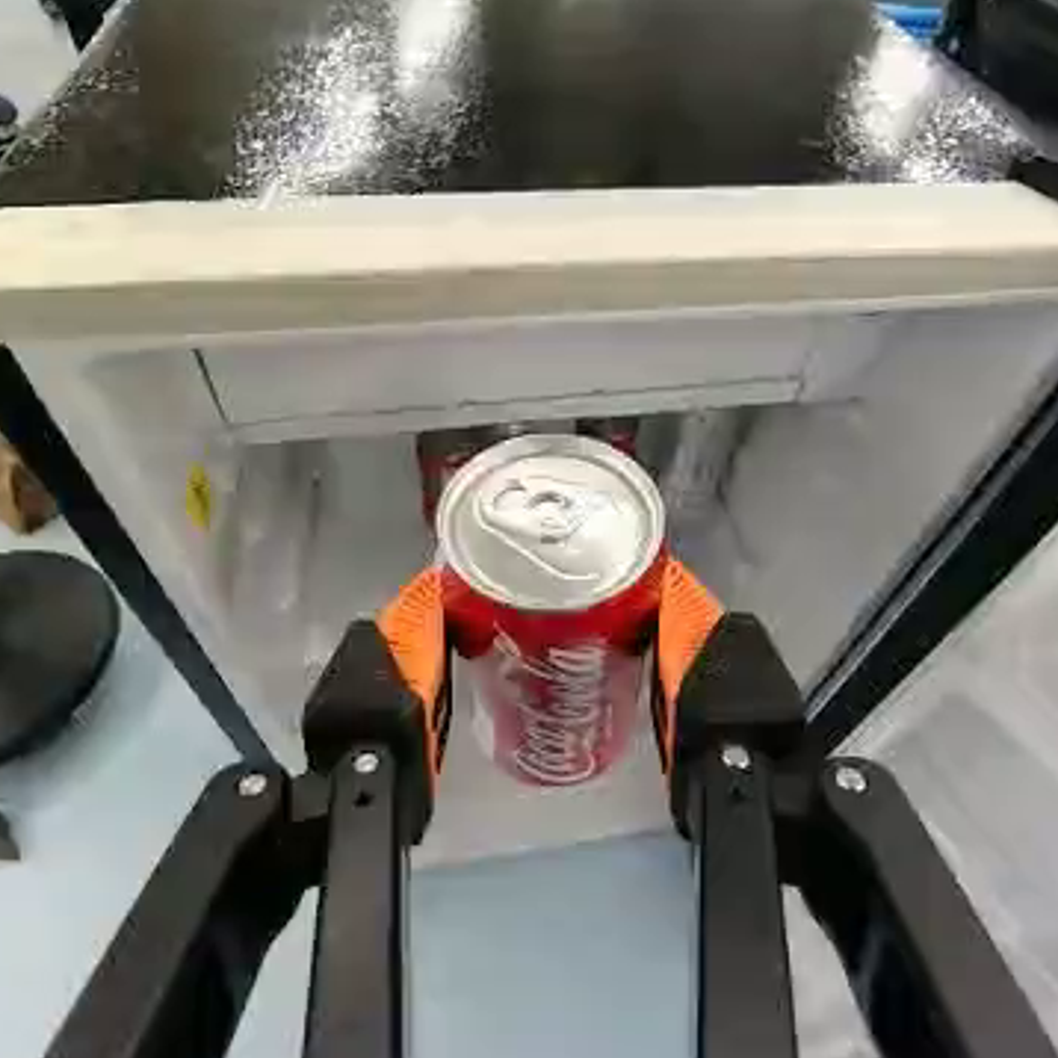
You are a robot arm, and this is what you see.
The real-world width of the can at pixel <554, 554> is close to 5 cm.
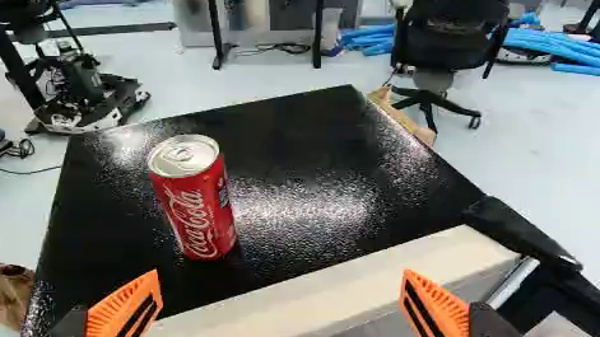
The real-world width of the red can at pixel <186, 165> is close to 5 cm.
